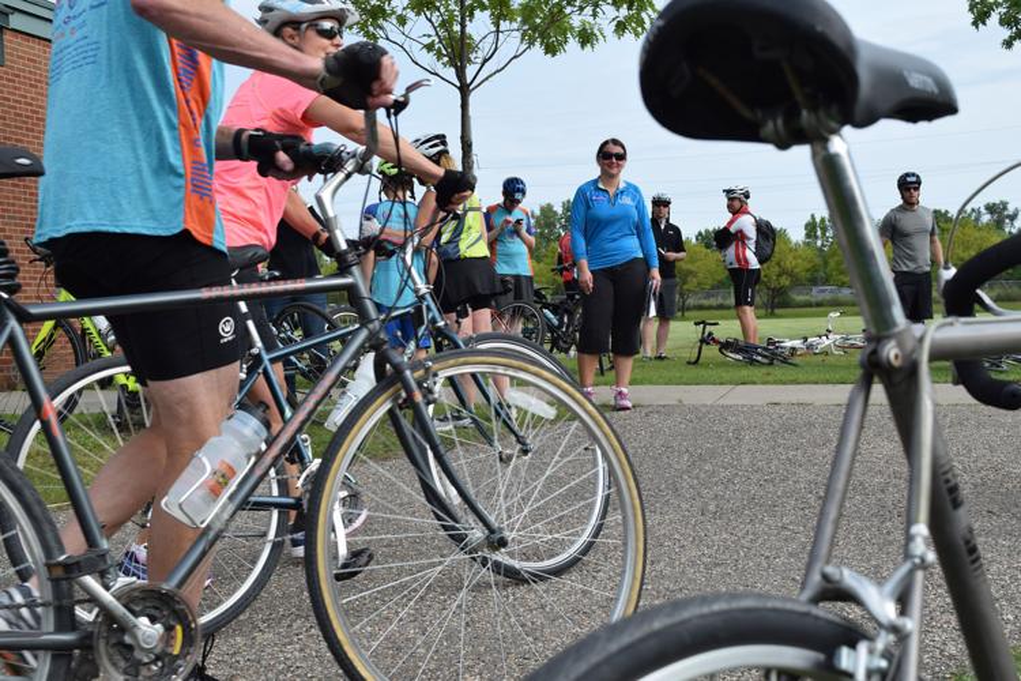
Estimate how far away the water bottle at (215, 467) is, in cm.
219.1
